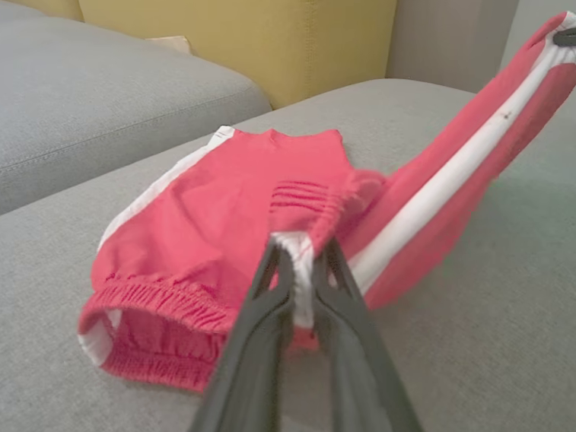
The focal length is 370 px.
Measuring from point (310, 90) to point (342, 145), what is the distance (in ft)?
1.41

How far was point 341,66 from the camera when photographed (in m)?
0.77

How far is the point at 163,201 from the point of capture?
0.948 feet

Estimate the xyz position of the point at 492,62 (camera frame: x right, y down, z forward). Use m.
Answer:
(0.509, -0.382, 0.891)

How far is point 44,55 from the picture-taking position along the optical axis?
0.78 metres

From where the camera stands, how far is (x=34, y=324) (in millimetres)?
220

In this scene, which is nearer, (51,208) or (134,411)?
(134,411)

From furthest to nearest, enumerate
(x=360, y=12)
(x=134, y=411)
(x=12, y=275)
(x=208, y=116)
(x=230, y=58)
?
(x=230, y=58) > (x=360, y=12) > (x=208, y=116) > (x=12, y=275) > (x=134, y=411)

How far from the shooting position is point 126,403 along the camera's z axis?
18.2 centimetres

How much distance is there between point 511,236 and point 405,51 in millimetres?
715

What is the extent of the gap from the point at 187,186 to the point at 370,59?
0.66 meters

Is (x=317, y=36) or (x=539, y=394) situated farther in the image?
(x=317, y=36)

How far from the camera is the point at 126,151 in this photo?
0.57 metres

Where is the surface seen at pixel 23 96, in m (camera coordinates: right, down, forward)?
(-0.420, -0.189, 0.589)

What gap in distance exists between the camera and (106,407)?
7.10 inches

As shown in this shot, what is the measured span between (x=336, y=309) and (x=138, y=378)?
0.481 ft

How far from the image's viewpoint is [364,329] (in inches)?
2.89

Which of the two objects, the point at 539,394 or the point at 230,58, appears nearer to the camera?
the point at 539,394

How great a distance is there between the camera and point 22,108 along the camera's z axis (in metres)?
0.56

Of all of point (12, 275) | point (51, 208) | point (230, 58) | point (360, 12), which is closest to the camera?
point (12, 275)

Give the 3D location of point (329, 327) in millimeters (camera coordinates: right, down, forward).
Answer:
(9, 23, 78)

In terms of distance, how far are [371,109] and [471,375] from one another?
37.8cm

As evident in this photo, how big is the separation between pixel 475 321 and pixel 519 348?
0.03 meters
